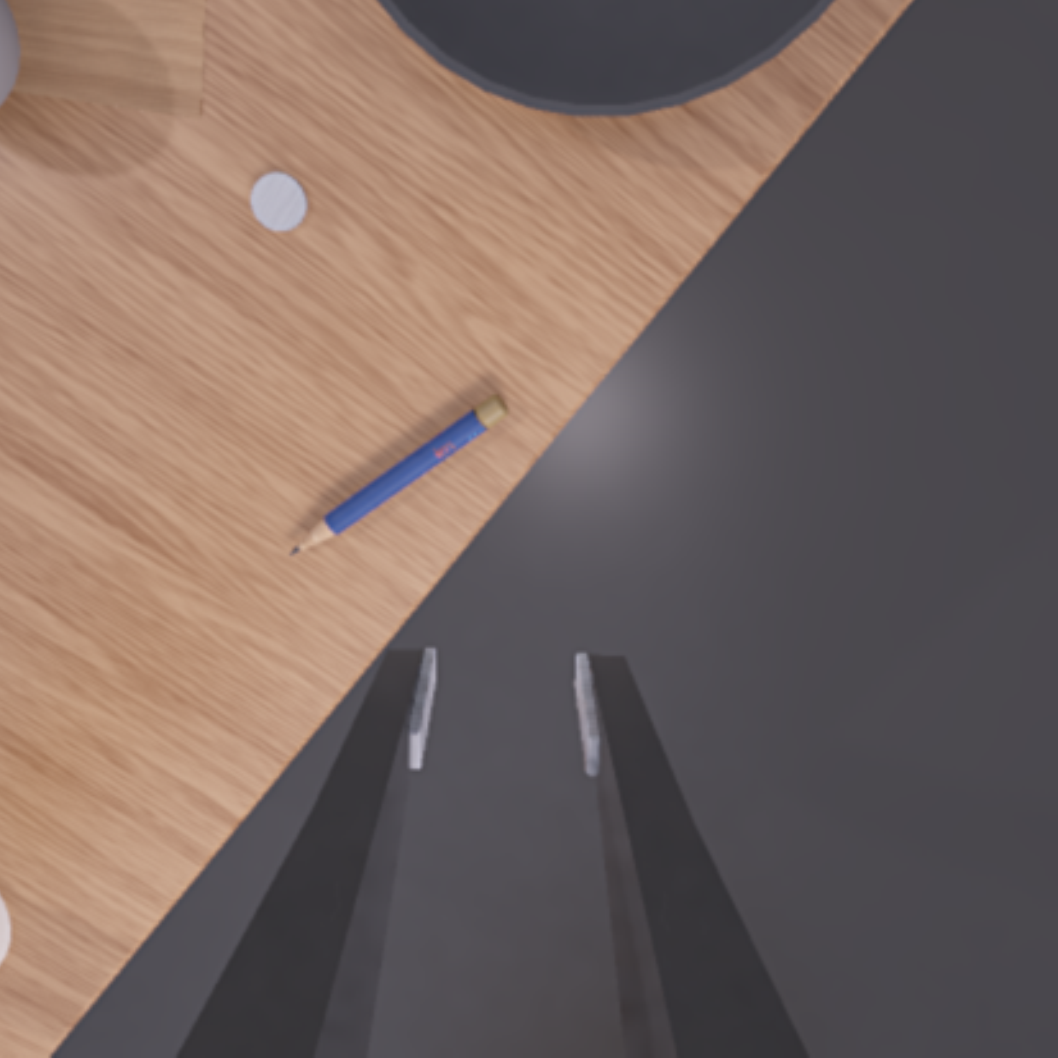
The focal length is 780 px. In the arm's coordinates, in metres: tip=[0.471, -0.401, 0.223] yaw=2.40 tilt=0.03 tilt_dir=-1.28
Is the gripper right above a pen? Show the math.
Pen: at (408, 470)
Going straight down, the gripper lands at: (521, 416)
Gap right in the image ~ -0.039 m
Gap up in the image ~ -0.018 m
Image right, in the arm's axes = (cos(yaw), sin(yaw)) = (cos(2.40), sin(2.40)) = (-0.737, 0.675)
Image up, in the arm's axes = (-sin(yaw), cos(yaw)) = (-0.675, -0.737)
Move = gap right * image right + gap up * image up = -0.039 * (-0.737, 0.675) + (-0.018) * (-0.675, -0.737) = (0.041, -0.013) m
New position = tip + move = (0.471, -0.401) + (0.041, -0.013) = (0.512, -0.414) m
Distance to move = sqrt(0.041**2 + (-0.013)**2) = 0.043 m
Lined up (within 0.02 m)? 0.043 >= 0.02, so no
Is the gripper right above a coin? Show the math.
Coin: at (277, 201)
Going straight down, the gripper lands at: (521, 416)
Gap right in the image ~ -0.082 m
Gap up in the image ~ 0.072 m
Image right, in the arm's axes = (cos(yaw), sin(yaw)) = (cos(2.40), sin(2.40)) = (-0.737, 0.675)
Image up, in the arm's axes = (-sin(yaw), cos(yaw)) = (-0.675, -0.737)
Move = gap right * image right + gap up * image up = -0.082 * (-0.737, 0.675) + 0.072 * (-0.675, -0.737) = (0.012, -0.108) m
New position = tip + move = (0.471, -0.401) + (0.012, -0.108) = (0.483, -0.509) m
Distance to move = sqrt(0.012**2 + (-0.108)**2) = 0.109 m
Lined up (within 0.02 m)? 0.109 >= 0.02, so no
